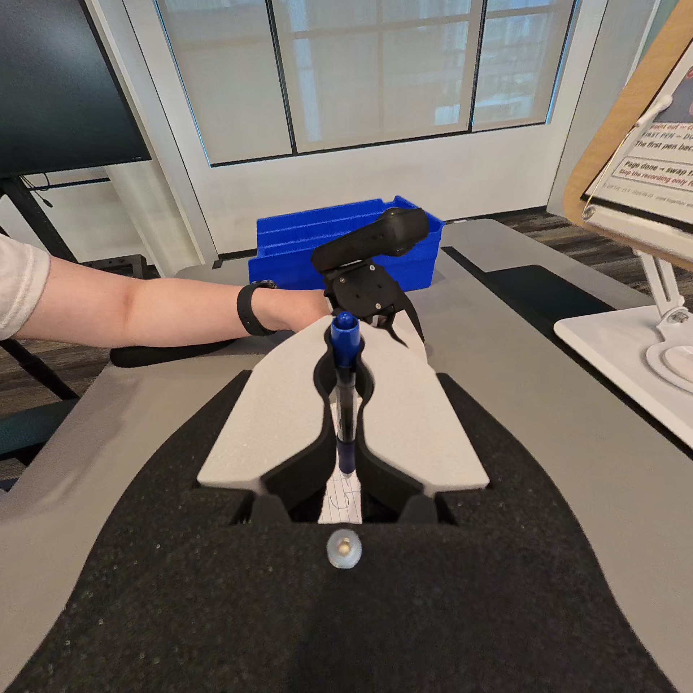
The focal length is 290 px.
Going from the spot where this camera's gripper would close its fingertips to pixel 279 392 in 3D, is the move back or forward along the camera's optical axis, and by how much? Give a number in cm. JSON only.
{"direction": "back", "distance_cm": 5.7}

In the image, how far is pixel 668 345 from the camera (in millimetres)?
310

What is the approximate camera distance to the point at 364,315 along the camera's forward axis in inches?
10.74

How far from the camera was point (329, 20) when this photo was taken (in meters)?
2.048

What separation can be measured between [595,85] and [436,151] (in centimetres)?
127.2

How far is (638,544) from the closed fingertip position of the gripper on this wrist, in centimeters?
23.9

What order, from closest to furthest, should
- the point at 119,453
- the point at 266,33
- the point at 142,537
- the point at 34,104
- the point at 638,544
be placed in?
the point at 142,537, the point at 638,544, the point at 119,453, the point at 34,104, the point at 266,33

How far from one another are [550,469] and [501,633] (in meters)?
0.244

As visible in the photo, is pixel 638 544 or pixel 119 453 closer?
pixel 638 544

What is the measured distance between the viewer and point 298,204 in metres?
2.639

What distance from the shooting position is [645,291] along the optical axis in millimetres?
1665

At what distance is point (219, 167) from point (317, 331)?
9.544ft

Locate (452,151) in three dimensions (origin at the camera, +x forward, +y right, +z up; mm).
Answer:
(2576, 935, 1725)

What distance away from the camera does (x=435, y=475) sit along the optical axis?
0.064 meters

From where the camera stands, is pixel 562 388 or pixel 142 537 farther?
pixel 562 388

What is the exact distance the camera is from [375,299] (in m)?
0.283

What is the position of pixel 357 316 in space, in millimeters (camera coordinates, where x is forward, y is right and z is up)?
(269, 11, 28)

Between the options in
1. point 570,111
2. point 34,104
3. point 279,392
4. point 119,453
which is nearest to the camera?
point 279,392

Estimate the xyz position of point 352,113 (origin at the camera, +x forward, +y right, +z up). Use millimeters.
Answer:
(2374, 49, 1899)

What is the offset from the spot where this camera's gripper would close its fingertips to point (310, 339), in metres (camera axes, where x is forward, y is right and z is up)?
(-0.034, -0.013, -0.007)

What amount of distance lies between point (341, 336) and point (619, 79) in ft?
11.510

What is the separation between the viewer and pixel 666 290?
309 mm

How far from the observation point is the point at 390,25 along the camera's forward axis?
211.0 cm

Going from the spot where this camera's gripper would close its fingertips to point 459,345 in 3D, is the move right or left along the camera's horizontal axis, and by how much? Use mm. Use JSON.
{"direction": "right", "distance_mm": 140}

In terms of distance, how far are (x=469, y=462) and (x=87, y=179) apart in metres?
3.354

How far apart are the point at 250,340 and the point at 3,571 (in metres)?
0.290

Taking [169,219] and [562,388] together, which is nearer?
[562,388]
